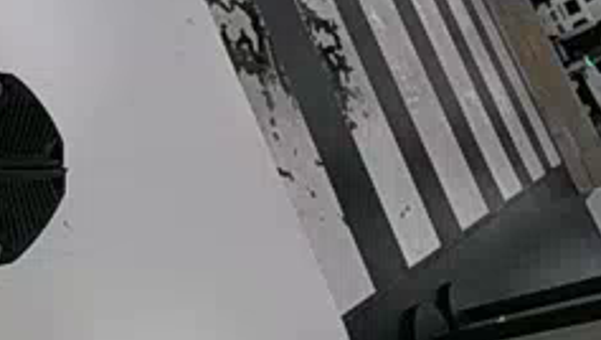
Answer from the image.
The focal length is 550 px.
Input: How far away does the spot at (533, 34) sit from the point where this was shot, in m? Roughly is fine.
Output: 7.01 metres.
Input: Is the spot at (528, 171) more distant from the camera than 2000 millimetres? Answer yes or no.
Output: Yes.
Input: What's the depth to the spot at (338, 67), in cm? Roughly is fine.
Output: 253 centimetres.
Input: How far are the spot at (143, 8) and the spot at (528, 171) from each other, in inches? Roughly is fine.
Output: 180 inches.
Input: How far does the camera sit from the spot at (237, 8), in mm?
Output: 2027 millimetres.
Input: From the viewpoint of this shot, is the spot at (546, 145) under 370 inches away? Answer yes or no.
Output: Yes.
